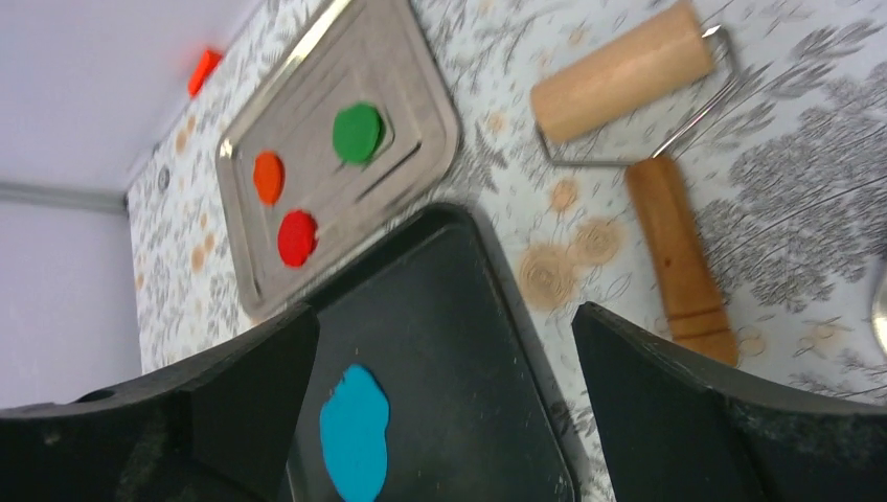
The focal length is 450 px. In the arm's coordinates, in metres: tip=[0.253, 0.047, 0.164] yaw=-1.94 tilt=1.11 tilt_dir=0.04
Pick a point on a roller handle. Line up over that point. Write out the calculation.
Roller handle: at (688, 288)
Where the gripper would land: (614, 303)
Offset right in the image ≈ 0.046 m
Offset up in the image ≈ 0.008 m
Image right, in the arm's axes = (cos(yaw), sin(yaw)) = (cos(-1.94), sin(-1.94)) = (-0.361, -0.933)
Image up, in the arm's axes = (-sin(yaw), cos(yaw)) = (0.933, -0.361)
Move = offset right × image right + offset up × image up = 0.046 × (-0.361, -0.933) + 0.008 × (0.933, -0.361) = (-0.009, -0.046) m
Goal = tip + move = (0.253, 0.047) + (-0.009, -0.046) = (0.244, 0.001) m
Distance to move = √((-0.009)² + (-0.046)²) = 0.047 m
Lined up to begin with (within 0.02 m)? 0.047 ≥ 0.02, so no
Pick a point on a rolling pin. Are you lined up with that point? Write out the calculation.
Rolling pin: at (657, 58)
Where the gripper would land: (614, 303)
Offset right in the image ≈ 0.038 m
Offset up in the image ≈ 0.133 m
Image right, in the arm's axes = (cos(yaw), sin(yaw)) = (cos(-1.94), sin(-1.94)) = (-0.361, -0.933)
Image up, in the arm's axes = (-sin(yaw), cos(yaw)) = (0.933, -0.361)
Move = offset right × image right + offset up × image up = 0.038 × (-0.361, -0.933) + 0.133 × (0.933, -0.361) = (0.110, -0.083) m
Goal = tip + move = (0.253, 0.047) + (0.110, -0.083) = (0.363, -0.036) m
Distance to move = √(0.110² + (-0.083)²) = 0.138 m
Lined up (within 0.02 m)? 0.138 ≥ 0.02, so no
